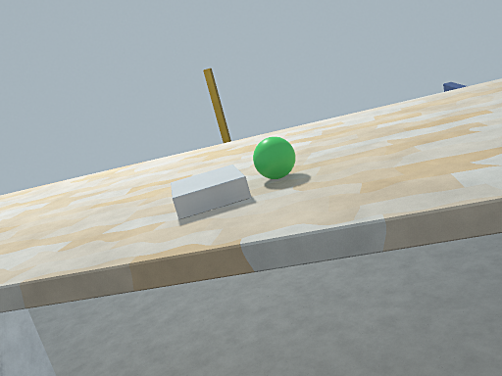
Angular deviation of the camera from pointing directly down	76°
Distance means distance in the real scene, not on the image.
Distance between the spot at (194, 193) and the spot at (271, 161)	0.109 meters
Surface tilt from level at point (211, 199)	90°
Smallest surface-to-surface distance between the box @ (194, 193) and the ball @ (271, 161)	0.022 meters
